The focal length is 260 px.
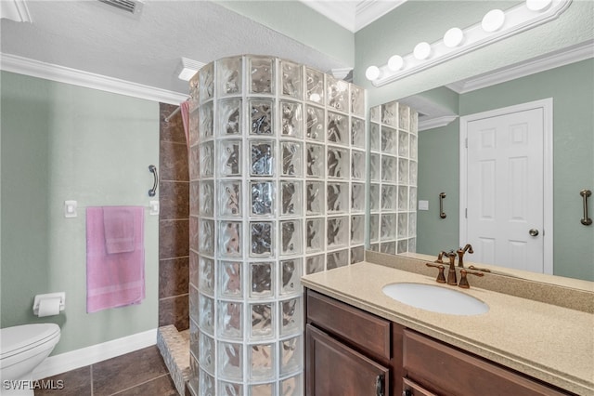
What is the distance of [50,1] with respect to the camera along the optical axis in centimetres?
126

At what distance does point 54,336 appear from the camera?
5.42 ft

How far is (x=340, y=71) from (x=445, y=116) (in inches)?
33.1

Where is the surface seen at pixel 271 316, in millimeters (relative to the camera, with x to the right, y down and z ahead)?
(-132, 613, 1362)

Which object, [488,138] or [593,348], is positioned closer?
[593,348]

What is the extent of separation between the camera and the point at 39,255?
1.92 meters

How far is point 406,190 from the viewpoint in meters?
1.63

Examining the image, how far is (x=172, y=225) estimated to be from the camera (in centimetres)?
248

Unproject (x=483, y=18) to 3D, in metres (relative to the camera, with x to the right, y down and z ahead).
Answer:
(0.89, -0.86, 1.25)

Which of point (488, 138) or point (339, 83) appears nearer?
point (488, 138)

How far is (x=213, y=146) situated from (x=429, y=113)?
122cm

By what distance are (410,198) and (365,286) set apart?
65 cm

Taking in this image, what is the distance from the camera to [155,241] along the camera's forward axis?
94.2 inches

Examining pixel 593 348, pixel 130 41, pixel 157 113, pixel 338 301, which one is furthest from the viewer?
pixel 157 113

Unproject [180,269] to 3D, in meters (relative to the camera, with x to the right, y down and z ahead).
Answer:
(-1.11, 0.68, 2.51)

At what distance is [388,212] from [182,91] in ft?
6.84

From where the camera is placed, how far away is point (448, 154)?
1.43 m

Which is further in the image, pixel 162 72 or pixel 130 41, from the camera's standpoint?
pixel 162 72

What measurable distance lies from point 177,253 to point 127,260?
0.41 meters

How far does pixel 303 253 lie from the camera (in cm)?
144

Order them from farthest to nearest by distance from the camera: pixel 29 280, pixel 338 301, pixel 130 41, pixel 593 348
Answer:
1. pixel 29 280
2. pixel 130 41
3. pixel 338 301
4. pixel 593 348

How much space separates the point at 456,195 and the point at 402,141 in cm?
46

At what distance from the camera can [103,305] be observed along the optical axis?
2.12m
